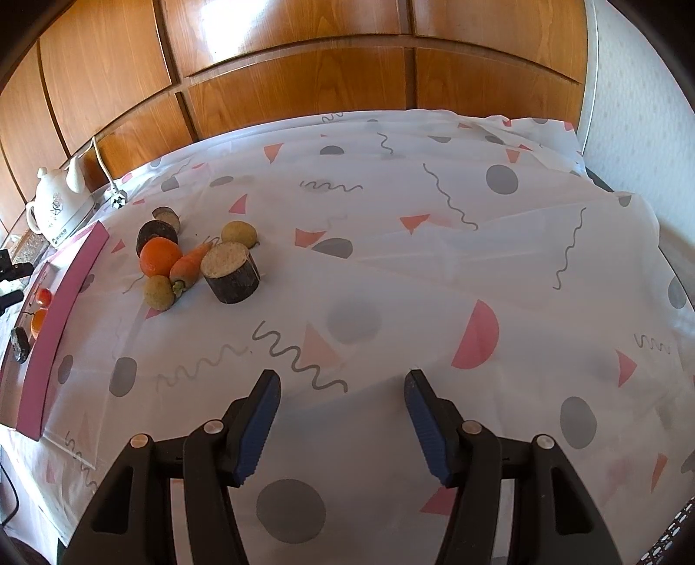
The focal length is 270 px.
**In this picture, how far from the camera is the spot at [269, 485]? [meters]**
It's 0.094 meters away.

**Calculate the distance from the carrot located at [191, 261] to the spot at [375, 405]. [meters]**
My estimate is 0.164 meters.

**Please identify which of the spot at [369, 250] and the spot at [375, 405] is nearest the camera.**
That's the spot at [375, 405].

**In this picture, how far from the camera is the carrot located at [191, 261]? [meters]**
Somewhere near 0.179 meters.

